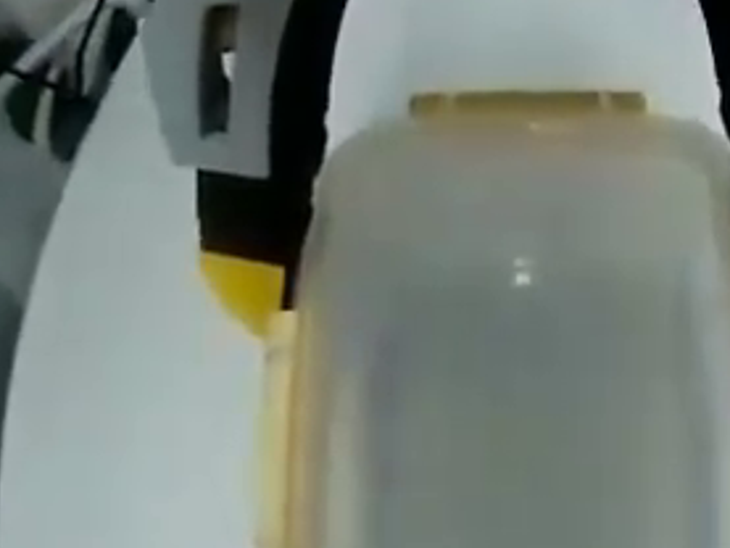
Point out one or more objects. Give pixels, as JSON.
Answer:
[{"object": "container", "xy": [528, 493]}]

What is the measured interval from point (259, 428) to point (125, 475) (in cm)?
6.9

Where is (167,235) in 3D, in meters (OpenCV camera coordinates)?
(-0.095, -0.020, 0.253)

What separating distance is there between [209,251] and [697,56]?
239mm

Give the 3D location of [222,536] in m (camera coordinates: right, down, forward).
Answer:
(-0.058, 0.092, 0.186)

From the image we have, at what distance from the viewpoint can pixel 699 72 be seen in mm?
219

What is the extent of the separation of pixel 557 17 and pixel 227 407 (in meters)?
0.24

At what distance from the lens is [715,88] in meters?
0.21

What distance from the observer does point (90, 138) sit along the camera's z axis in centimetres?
31.1

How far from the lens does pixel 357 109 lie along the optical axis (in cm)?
25.3

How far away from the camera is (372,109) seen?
25.1cm

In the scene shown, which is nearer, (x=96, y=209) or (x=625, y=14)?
(x=625, y=14)

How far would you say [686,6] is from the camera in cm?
24.2

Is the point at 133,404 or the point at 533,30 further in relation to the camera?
the point at 533,30

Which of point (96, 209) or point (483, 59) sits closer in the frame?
point (483, 59)

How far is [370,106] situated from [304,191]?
152 mm

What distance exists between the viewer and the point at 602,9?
25.2 centimetres

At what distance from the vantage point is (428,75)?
0.830 feet
